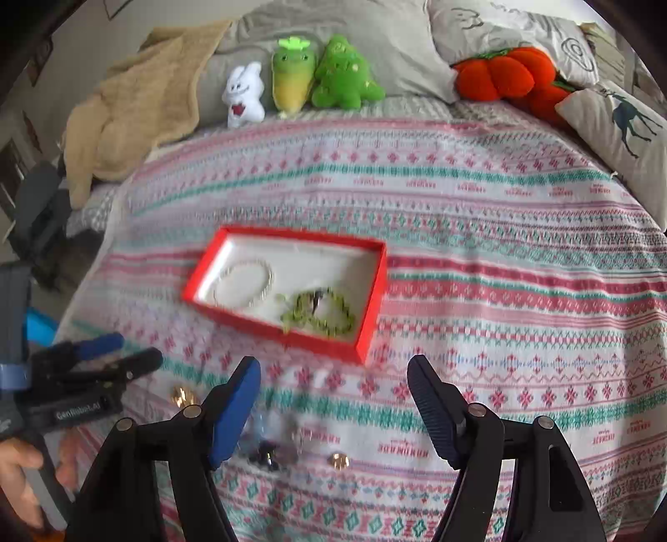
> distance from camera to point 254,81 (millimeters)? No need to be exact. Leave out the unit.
462
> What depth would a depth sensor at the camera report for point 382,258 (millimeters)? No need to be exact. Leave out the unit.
202
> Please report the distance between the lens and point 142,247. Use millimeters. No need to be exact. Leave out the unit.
367
